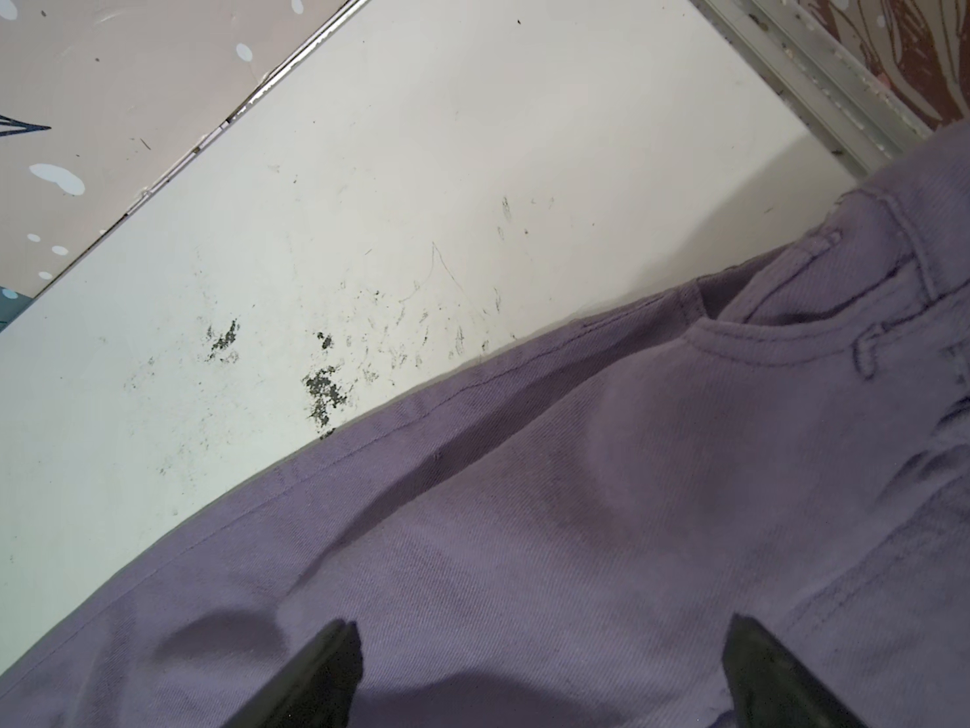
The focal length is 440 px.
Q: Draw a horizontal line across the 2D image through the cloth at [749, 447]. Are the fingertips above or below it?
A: Below.
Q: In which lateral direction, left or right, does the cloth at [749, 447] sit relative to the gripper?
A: Right.
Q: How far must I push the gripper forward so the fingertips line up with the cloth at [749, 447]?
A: About 64 millimetres.
